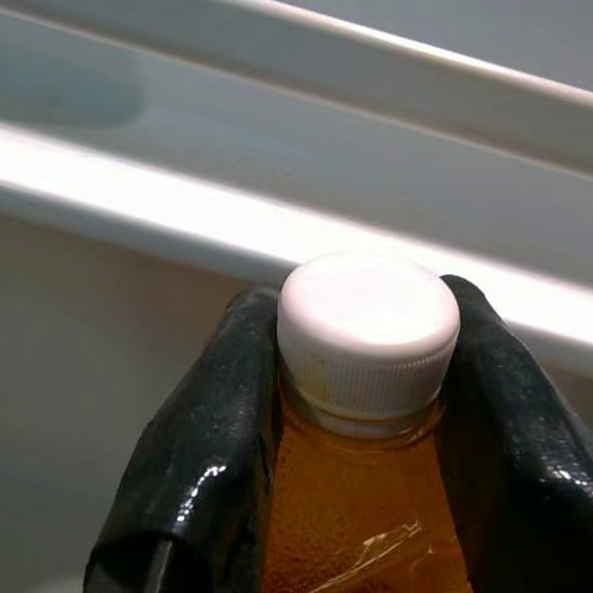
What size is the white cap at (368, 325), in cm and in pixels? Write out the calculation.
Actual size ≈ 3.0 cm
Endpoints: (359, 436), (374, 253)
Size in the image = √((374 − 359)² + (436 − 253)²) = 184 px
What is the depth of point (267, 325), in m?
0.075
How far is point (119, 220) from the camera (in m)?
0.114
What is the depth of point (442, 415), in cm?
7.6
